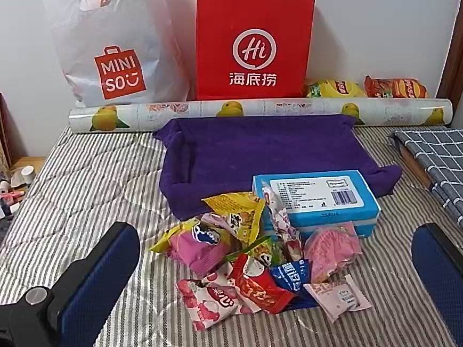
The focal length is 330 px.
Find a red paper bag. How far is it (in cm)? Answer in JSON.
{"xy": [253, 32], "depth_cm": 60.7}
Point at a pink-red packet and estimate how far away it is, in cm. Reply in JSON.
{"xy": [330, 248], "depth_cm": 34.7}
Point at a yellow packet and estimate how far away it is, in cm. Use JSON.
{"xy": [242, 209], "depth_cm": 36.9}
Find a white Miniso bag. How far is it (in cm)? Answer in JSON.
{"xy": [111, 25], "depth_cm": 50.7}
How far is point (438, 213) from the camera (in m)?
0.484
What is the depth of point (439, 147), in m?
0.612
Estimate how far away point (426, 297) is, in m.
0.345
